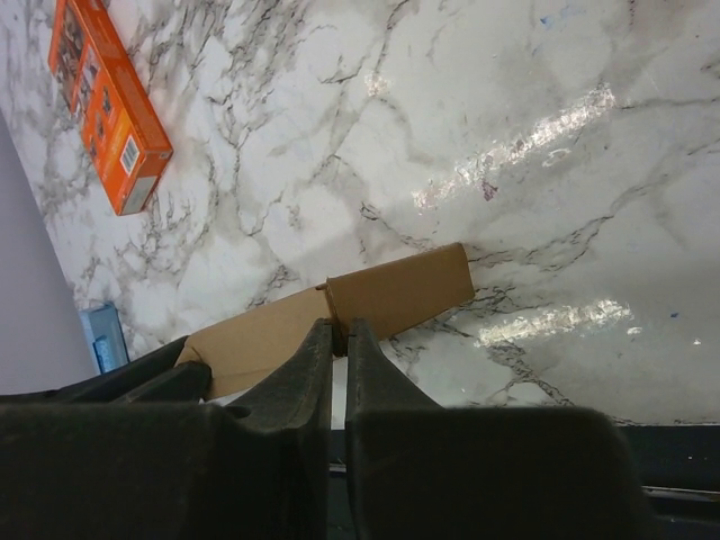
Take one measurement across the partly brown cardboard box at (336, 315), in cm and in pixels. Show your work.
Physical size: about 13.6 cm
Endpoints: (204, 363), (467, 269)
Size in pixels = sqrt((467 - 204)^2 + (363 - 269)^2) = 279 px
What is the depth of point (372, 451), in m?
0.034
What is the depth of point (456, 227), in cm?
20.3
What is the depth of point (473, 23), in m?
0.174
